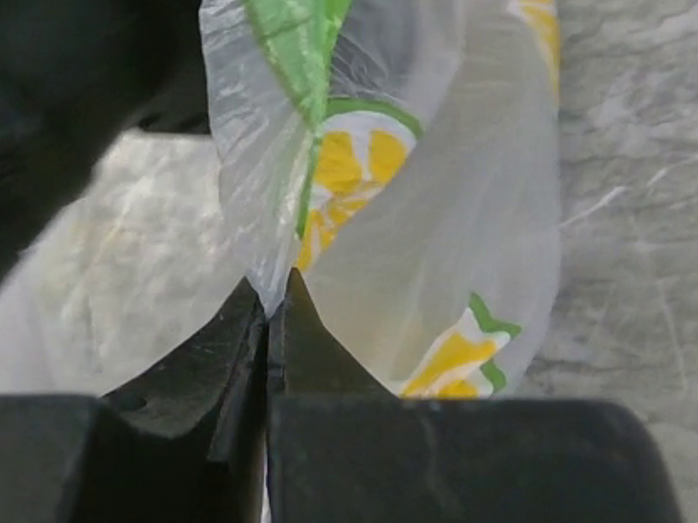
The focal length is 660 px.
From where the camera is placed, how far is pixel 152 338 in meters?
0.283

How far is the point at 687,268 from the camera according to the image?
225 mm

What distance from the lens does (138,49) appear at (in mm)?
147

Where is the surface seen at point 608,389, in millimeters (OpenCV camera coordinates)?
(84, 41, 226)

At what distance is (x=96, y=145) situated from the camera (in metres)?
0.145

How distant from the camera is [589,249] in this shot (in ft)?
0.773

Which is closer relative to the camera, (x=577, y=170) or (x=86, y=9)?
(x=86, y=9)

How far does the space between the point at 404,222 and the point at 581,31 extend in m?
0.100

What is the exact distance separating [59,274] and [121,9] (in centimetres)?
19.8

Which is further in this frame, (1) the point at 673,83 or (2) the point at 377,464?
(1) the point at 673,83

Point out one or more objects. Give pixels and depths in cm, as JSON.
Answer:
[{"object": "bag", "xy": [453, 138], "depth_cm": 25.0}]

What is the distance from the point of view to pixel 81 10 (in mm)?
133

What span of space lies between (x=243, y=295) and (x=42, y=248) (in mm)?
230

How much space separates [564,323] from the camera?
23.4 cm

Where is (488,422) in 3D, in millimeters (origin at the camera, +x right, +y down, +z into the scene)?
(7, 8, 35)

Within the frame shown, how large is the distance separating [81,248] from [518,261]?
19.8 centimetres

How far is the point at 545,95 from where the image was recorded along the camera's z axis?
0.248 metres
